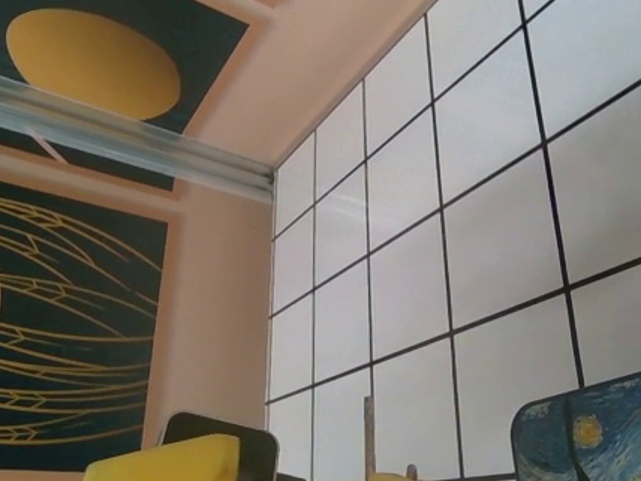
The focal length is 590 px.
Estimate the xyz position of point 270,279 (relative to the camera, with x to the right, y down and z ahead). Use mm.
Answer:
(-60, 48, 718)

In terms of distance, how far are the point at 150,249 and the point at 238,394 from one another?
0.685ft

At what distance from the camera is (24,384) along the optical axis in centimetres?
61.7

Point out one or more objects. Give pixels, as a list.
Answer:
- key (369,444)

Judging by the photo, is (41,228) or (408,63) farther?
(41,228)

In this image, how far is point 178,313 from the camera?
28.58 inches

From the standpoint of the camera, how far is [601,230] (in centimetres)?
32.2

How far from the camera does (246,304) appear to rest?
75.7cm

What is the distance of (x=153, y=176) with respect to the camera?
78.3 cm

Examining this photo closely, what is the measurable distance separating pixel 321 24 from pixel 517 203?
12.79 inches

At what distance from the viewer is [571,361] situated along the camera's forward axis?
31.7cm

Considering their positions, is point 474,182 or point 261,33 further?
point 261,33

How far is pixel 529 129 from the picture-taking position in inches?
15.40

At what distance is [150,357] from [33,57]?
1.143ft

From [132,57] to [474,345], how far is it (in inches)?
19.28

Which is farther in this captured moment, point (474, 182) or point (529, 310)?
point (474, 182)

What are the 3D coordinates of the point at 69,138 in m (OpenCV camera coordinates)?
(-0.299, -0.120, 0.735)

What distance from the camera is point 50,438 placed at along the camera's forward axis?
60.8 centimetres
